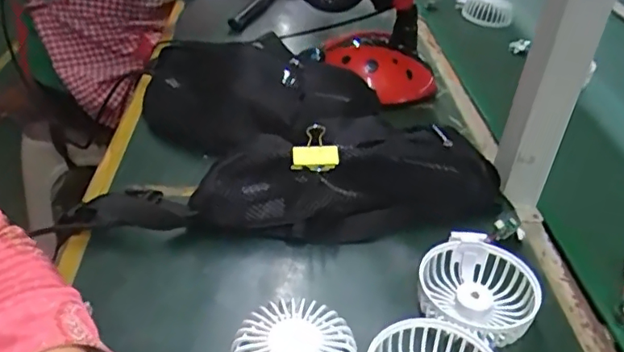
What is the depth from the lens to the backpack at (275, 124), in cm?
59.6
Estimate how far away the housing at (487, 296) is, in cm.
44.5
